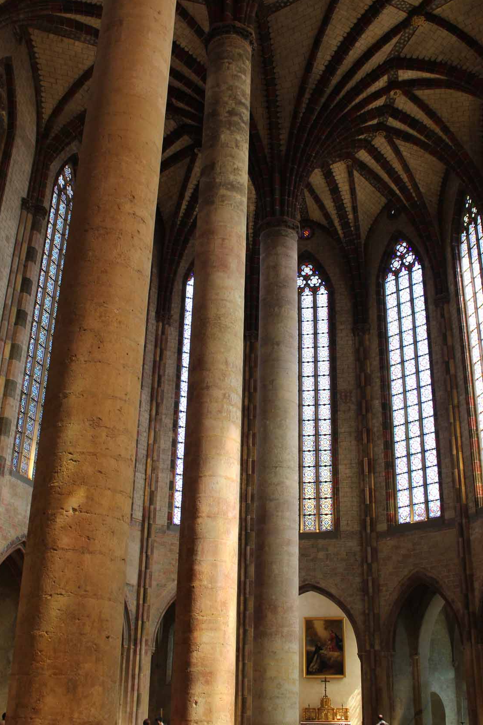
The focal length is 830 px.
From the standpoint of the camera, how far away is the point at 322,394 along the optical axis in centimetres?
2704

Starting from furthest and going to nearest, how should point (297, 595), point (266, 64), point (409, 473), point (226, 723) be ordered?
1. point (409, 473)
2. point (266, 64)
3. point (297, 595)
4. point (226, 723)

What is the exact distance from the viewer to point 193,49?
20.6 m

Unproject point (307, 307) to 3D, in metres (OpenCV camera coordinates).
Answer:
(2.25, -1.87, 28.16)

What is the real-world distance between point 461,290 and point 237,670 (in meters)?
12.6

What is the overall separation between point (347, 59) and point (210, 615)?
15497 millimetres

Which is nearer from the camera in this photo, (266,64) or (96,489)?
(96,489)

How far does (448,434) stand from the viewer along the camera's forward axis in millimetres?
23803

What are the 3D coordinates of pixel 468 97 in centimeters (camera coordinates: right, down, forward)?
(619, -720, 2235)

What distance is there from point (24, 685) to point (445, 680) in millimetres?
23794

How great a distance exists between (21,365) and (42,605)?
14153 mm

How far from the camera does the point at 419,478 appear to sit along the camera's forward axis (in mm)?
24595

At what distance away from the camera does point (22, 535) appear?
1959 cm

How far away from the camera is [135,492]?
24515 millimetres

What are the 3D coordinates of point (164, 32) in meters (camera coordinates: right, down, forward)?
(-0.76, -3.28, 8.26)

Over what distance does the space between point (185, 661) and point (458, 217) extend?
18.2 m

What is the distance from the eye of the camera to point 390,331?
2678 cm

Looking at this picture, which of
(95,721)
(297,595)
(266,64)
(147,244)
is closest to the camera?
(95,721)

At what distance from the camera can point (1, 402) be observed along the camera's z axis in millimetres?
18868

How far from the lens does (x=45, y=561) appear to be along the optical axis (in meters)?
6.11

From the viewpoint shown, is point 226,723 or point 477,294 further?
point 477,294

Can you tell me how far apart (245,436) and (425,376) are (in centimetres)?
583

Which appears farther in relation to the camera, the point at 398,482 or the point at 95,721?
the point at 398,482
